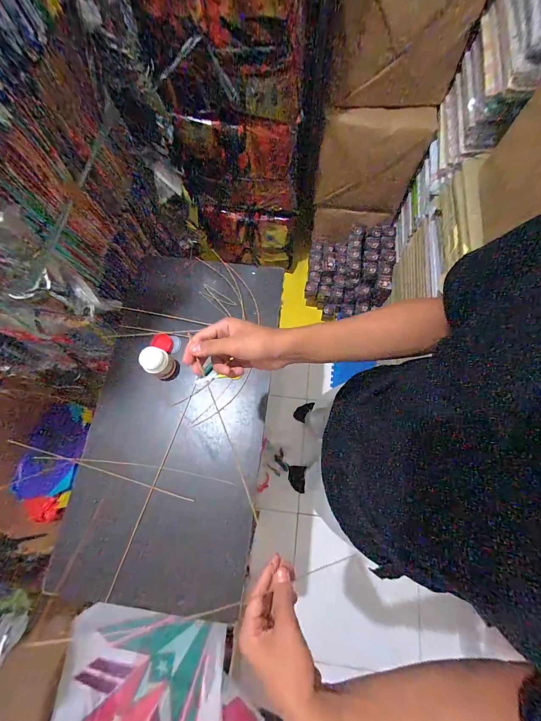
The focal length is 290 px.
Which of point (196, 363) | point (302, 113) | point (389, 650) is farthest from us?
point (389, 650)

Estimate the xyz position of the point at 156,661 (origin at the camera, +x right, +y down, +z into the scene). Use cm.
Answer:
(-30.0, 79.6, 77.7)

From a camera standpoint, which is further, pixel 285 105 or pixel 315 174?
pixel 315 174

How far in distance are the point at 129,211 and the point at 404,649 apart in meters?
1.880

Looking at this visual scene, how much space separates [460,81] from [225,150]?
2.399ft

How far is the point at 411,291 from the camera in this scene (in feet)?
3.649

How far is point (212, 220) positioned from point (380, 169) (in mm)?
724

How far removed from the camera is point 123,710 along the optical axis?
0.727 meters

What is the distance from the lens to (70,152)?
690mm

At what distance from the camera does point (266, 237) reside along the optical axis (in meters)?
1.382

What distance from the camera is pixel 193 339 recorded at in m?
0.416

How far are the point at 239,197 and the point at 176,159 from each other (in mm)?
263

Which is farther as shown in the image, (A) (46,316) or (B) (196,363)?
(A) (46,316)

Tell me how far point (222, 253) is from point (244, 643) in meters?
1.453

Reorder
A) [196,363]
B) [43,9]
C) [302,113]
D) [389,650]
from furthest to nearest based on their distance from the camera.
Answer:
1. [389,650]
2. [302,113]
3. [43,9]
4. [196,363]

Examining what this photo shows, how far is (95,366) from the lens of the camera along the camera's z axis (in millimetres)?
1084

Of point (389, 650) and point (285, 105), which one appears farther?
point (389, 650)

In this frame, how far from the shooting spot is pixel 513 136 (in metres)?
0.723

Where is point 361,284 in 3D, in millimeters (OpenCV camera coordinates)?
(424, -353, 1368)

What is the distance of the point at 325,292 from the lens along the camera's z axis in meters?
1.445

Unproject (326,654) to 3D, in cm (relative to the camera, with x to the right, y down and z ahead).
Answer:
(21.3, 112.3, 112.2)

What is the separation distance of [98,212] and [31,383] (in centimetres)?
81.4

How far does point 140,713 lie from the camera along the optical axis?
728 millimetres
